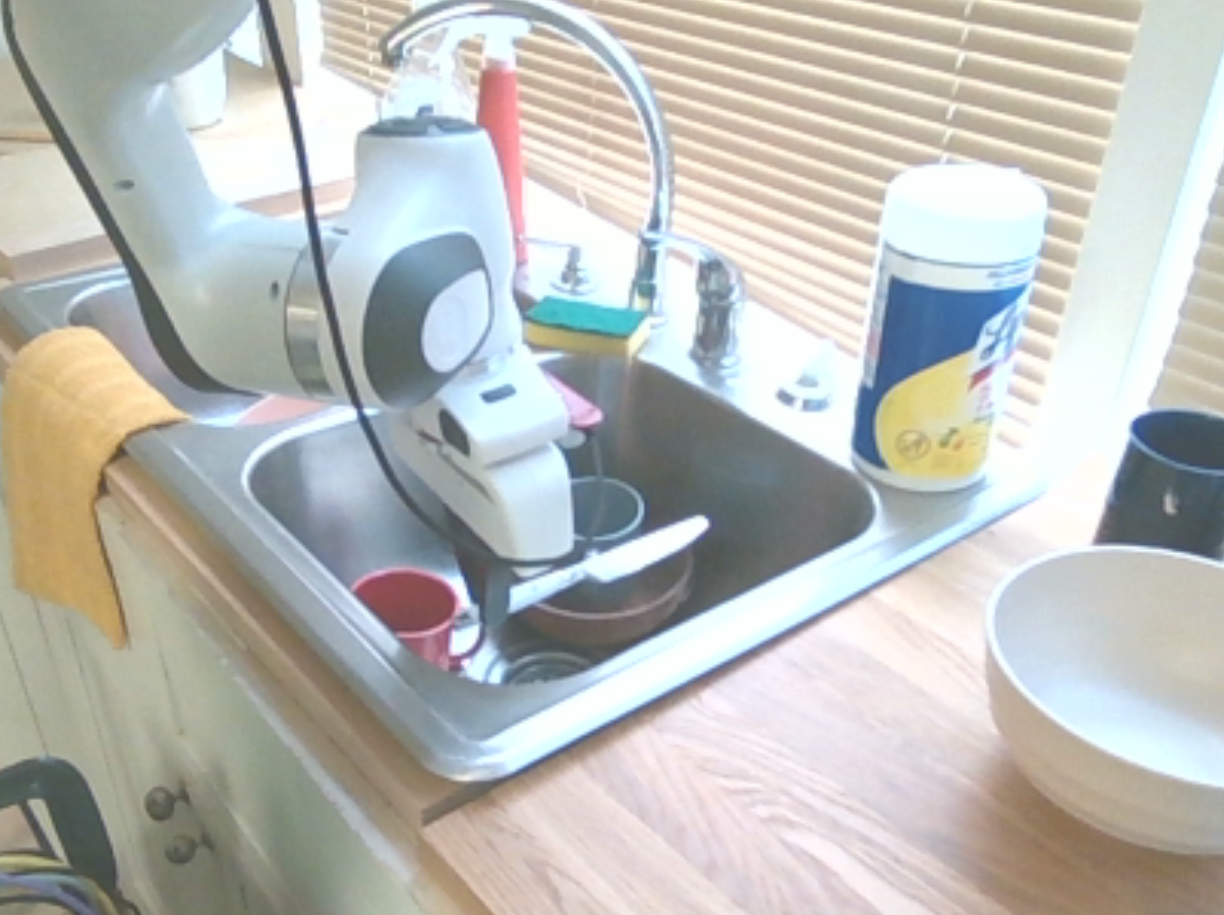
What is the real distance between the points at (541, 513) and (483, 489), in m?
0.049
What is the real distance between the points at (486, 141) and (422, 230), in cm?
8.1
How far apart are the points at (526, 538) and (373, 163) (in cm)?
22.6
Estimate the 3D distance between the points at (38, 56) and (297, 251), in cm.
15.0
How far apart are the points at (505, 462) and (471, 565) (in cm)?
15.2
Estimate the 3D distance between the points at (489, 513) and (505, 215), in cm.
17.7
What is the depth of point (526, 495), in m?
0.706
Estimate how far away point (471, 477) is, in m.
0.755
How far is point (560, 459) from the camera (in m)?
0.713
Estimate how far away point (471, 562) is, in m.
0.832
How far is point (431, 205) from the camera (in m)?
0.626
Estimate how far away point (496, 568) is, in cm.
82.6
